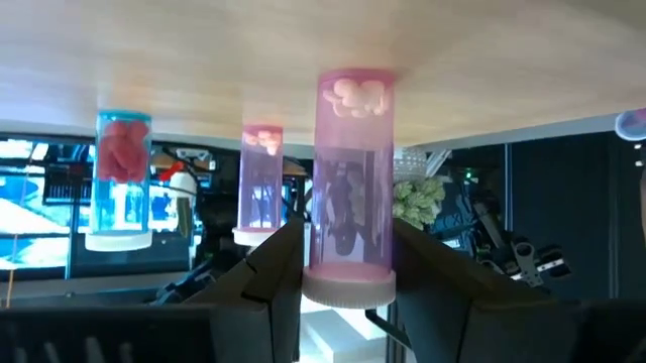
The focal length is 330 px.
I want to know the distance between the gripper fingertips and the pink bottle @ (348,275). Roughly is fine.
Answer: 2 cm.
